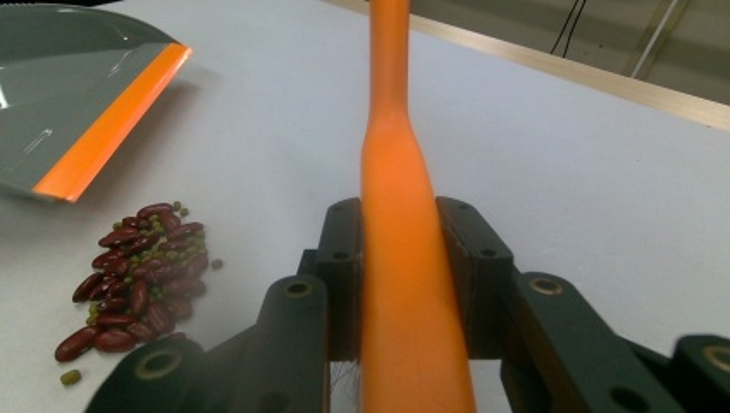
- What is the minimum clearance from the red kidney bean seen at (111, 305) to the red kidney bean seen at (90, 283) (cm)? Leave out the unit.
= 1
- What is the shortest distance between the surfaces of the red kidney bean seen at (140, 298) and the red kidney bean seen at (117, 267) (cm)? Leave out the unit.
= 1
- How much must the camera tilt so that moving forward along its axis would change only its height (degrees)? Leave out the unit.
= 46
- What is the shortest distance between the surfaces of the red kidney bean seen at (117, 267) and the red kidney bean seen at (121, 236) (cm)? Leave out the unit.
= 1
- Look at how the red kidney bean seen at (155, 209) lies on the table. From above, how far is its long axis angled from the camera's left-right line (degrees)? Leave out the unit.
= 37
